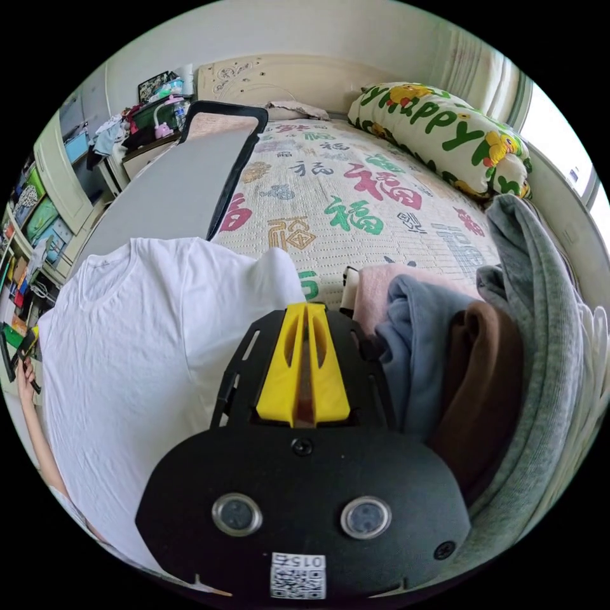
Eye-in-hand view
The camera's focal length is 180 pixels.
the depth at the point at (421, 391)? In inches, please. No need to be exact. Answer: approximately 3 inches
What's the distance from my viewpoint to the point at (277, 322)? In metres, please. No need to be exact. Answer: approximately 0.10 metres
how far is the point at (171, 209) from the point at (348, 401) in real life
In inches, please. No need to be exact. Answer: approximately 19 inches
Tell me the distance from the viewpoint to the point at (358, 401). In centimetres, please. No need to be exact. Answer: approximately 6 centimetres
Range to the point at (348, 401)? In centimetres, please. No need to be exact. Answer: approximately 6 centimetres
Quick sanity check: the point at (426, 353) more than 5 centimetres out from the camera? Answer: yes
